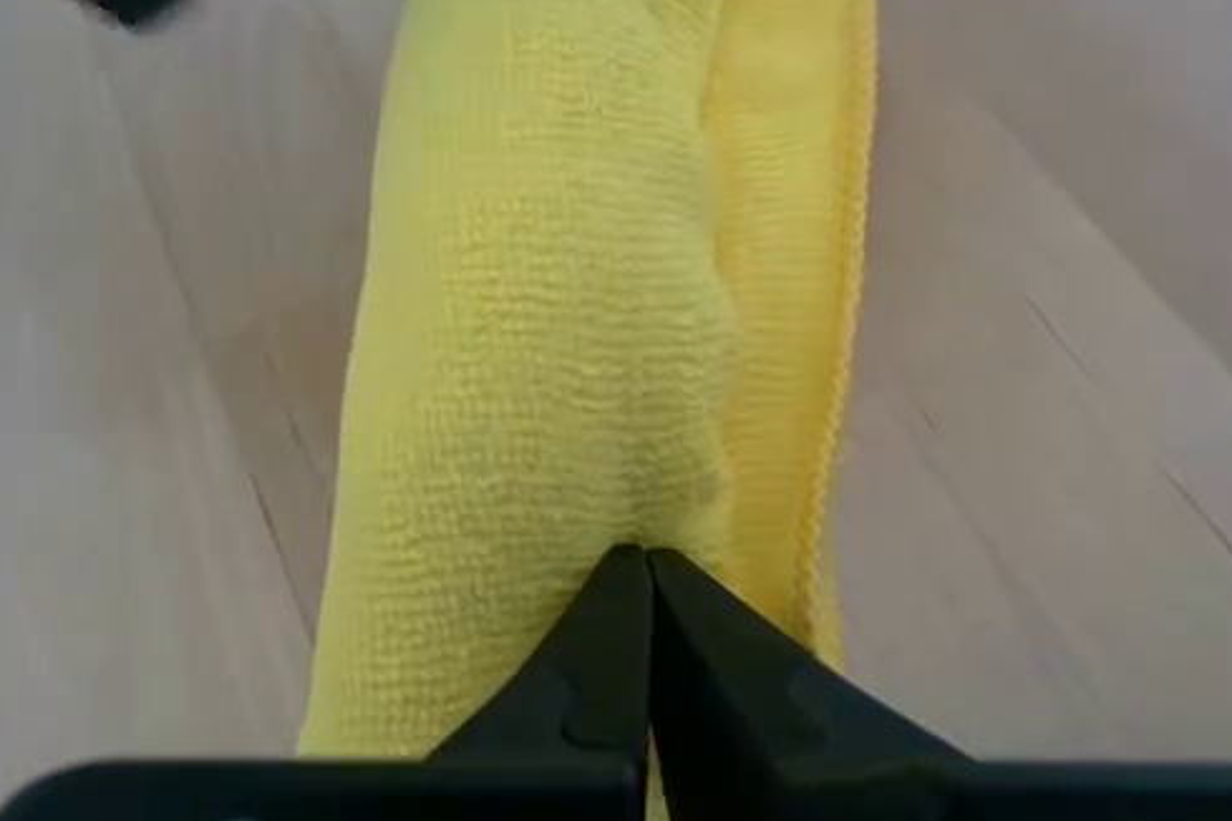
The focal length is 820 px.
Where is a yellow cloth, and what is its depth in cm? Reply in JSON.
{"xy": [600, 343], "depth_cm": 10.1}
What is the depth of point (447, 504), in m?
0.097
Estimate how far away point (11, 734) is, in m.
0.118
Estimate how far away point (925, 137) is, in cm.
13.4
